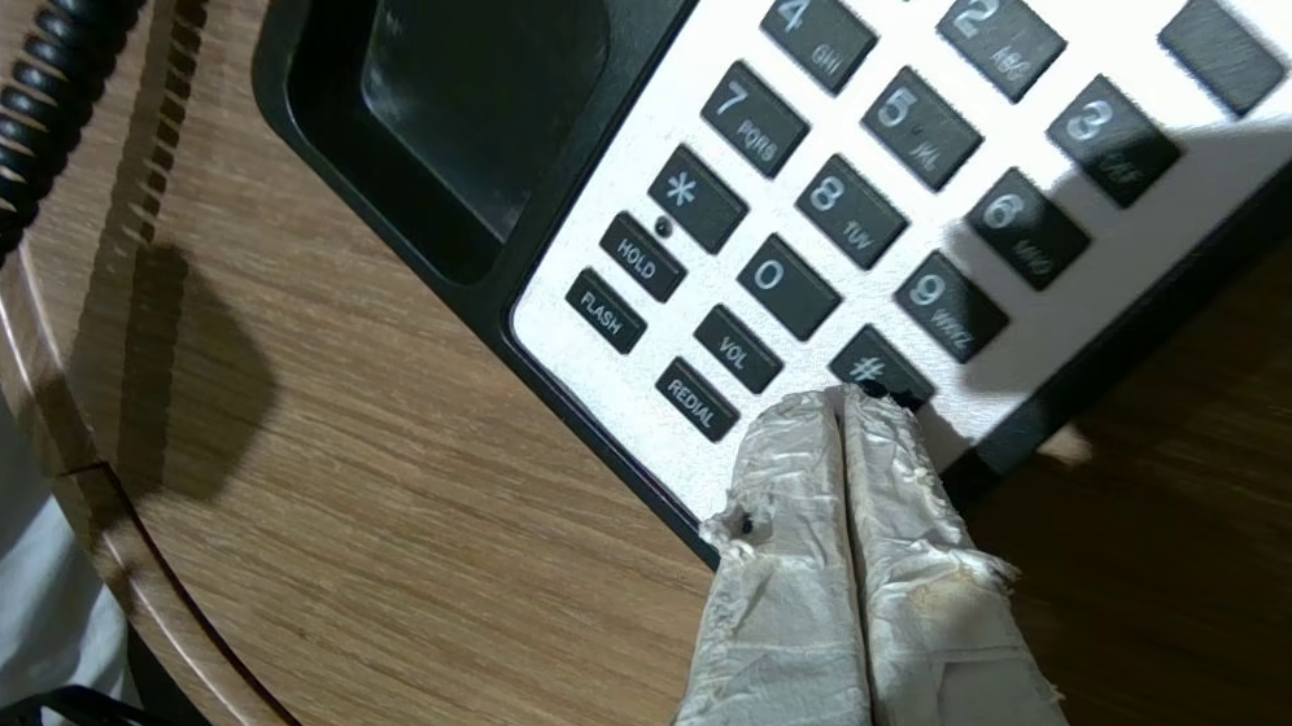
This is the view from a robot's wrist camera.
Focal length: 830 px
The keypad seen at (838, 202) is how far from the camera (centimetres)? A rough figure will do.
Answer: Around 12 centimetres.
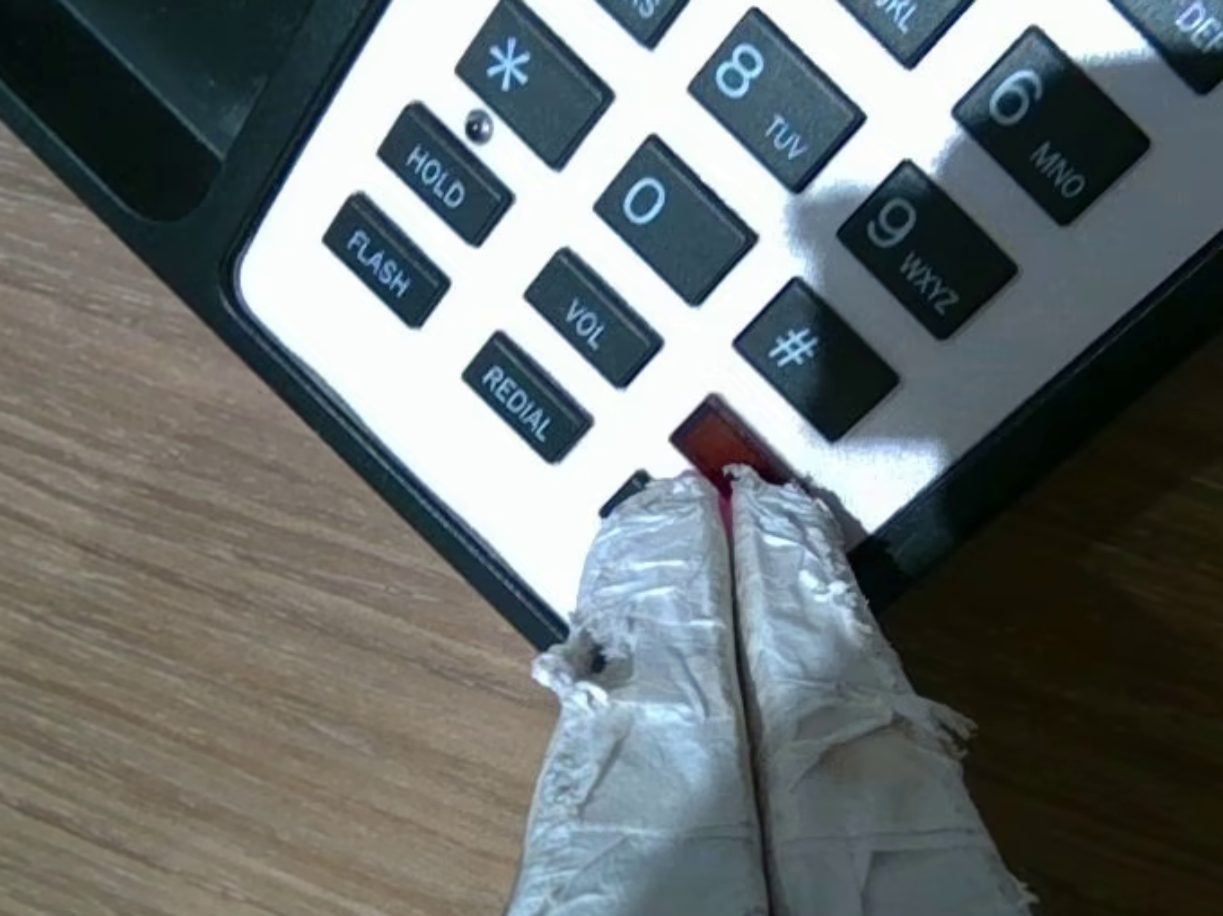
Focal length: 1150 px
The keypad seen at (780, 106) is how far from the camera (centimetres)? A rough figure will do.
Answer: Around 11 centimetres.
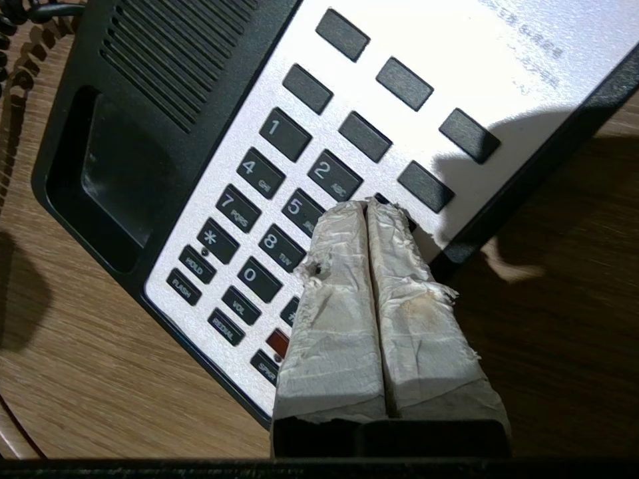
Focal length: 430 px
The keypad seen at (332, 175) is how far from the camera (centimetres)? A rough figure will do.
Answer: Around 12 centimetres.
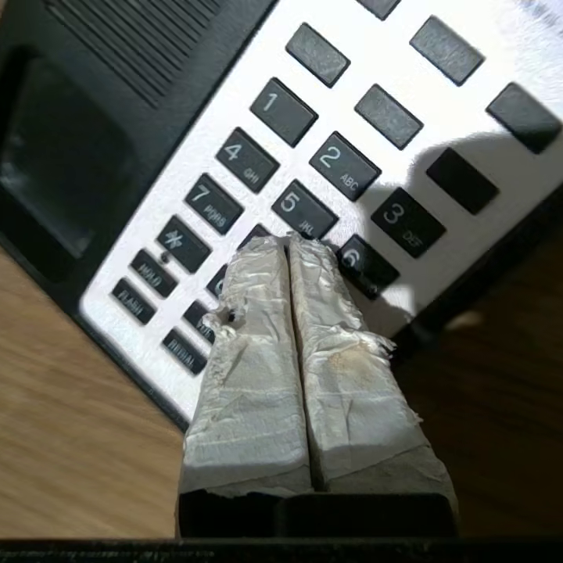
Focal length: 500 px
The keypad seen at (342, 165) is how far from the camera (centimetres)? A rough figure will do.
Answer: Around 12 centimetres.
